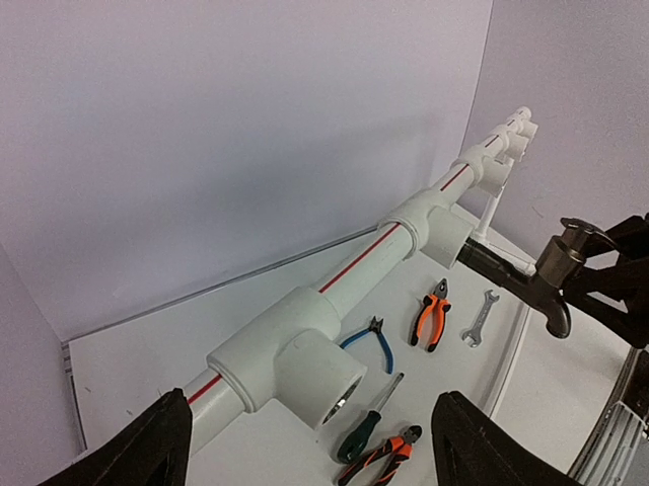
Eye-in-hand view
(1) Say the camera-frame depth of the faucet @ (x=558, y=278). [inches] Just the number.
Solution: 7.4
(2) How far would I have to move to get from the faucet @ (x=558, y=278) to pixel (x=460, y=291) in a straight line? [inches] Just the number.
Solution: 22.7
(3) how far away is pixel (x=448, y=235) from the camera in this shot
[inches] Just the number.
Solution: 9.5
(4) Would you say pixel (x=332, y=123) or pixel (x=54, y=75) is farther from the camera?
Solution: pixel (x=332, y=123)
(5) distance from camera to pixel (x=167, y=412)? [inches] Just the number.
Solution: 3.1
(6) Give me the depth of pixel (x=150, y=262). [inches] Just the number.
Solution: 23.5
